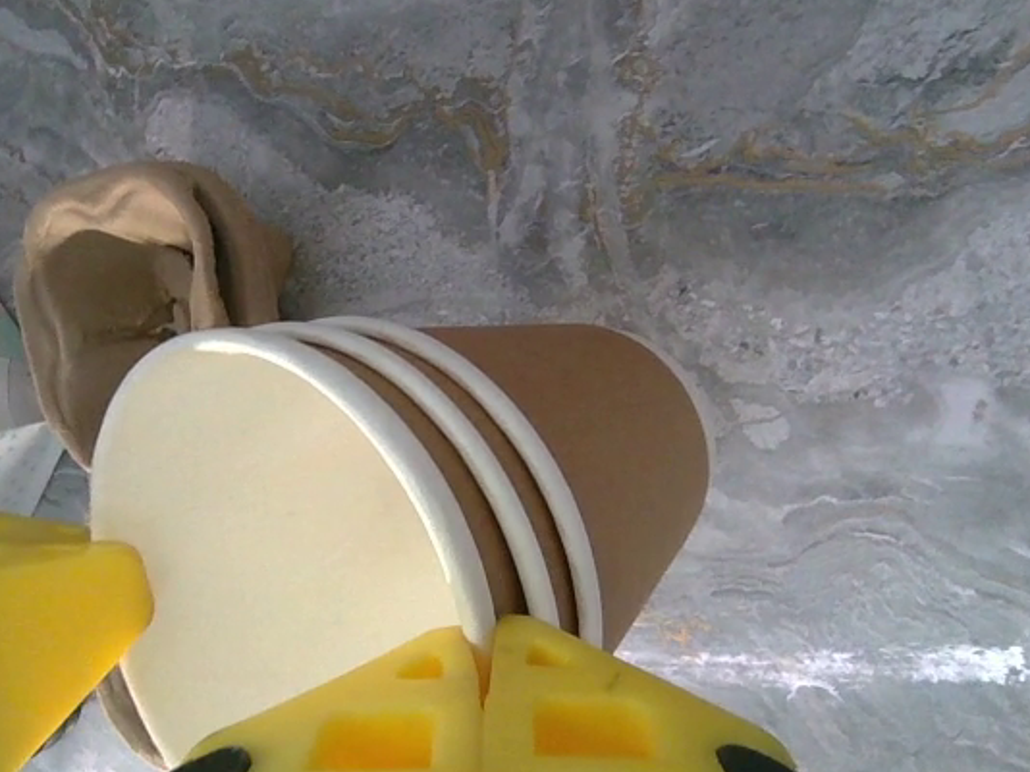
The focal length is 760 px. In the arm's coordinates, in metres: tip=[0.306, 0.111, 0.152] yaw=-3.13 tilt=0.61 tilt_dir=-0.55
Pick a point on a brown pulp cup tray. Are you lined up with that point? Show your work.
Brown pulp cup tray: pixel (124, 282)
Spot straight below the gripper: (725, 449)
Offset right in the image ≈ -0.214 m
Offset up in the image ≈ 0.048 m
Image right, in the arm's axes = (cos(yaw), sin(yaw)) = (cos(-3.13), sin(-3.13)) = (-1.000, -0.012)
Image up, in the arm's axes = (-sin(yaw), cos(yaw)) = (0.012, -1.000)
Move = offset right × image right + offset up × image up = -0.214 × (-1.000, -0.012) + 0.048 × (0.012, -1.000) = (0.215, -0.045) m
Goal = tip + move = (0.306, 0.111) + (0.215, -0.045) = (0.521, 0.066) m
Distance to move = √(0.215² + (-0.045)²) = 0.220 m
Lined up (within 0.02 m)? 0.220 ≥ 0.02, so no
